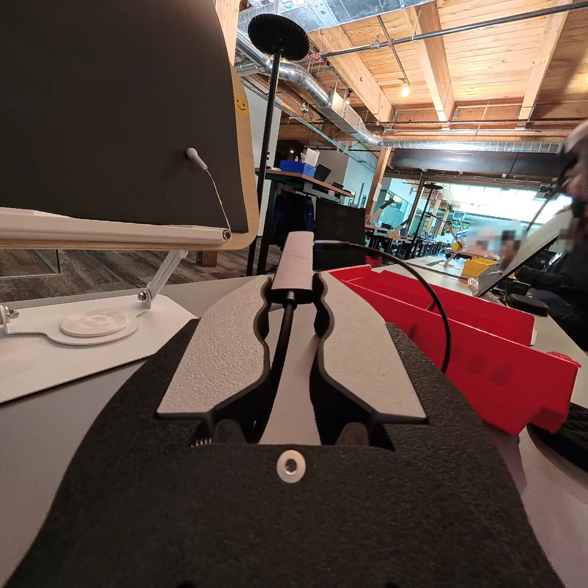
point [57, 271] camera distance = 2.12m
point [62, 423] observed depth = 0.18m
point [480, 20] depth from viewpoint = 2.96m
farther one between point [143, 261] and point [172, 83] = Point [143, 261]
